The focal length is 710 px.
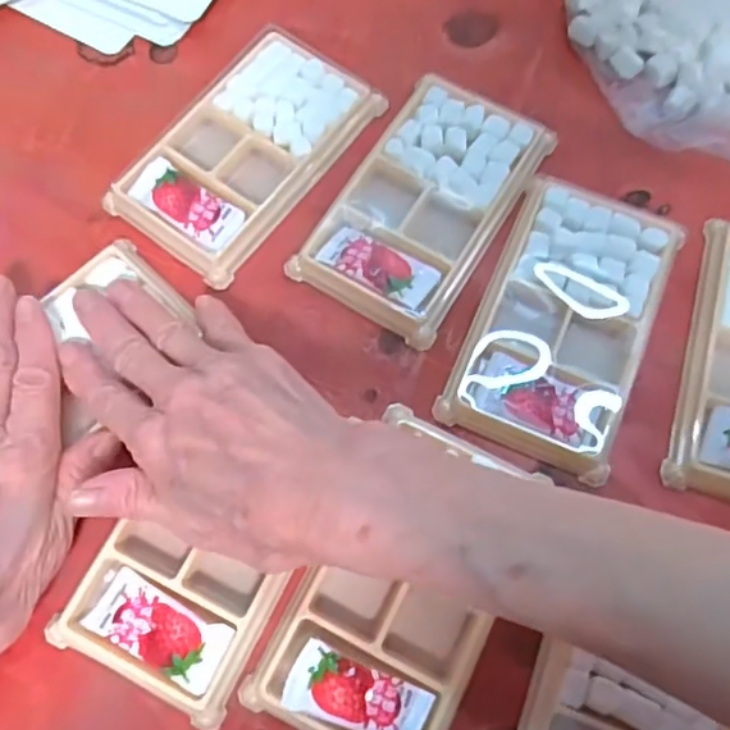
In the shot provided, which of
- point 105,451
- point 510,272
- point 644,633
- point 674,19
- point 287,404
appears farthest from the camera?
point 674,19

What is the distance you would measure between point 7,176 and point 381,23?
220 mm

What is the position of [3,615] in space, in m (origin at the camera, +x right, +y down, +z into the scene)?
(-0.137, 0.095, 0.269)

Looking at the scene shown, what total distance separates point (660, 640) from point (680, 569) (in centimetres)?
2.1

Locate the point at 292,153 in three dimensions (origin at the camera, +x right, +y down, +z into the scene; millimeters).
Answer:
(-37, -109, 365)

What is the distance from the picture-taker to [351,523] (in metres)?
0.23

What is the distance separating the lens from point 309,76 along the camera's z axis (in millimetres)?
379

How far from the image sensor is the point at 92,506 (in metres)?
0.28

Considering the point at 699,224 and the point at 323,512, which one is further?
the point at 699,224

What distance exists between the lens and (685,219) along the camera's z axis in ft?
1.18

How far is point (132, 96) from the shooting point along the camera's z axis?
15.28 inches

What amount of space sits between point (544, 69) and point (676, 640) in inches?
12.23

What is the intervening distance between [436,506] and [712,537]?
8.2 centimetres

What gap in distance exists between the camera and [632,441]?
0.33 metres

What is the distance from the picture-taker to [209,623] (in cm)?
28.7

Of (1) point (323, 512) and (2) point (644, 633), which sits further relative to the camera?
(1) point (323, 512)

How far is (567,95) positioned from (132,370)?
268mm

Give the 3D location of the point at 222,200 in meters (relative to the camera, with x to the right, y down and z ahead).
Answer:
(-0.071, -0.082, 0.354)

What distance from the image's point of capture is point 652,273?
33.8 centimetres

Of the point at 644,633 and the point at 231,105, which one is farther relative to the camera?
the point at 231,105

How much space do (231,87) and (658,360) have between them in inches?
10.12

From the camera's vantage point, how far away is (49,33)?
406 mm

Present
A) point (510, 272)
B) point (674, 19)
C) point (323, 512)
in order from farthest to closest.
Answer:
point (674, 19) > point (510, 272) > point (323, 512)
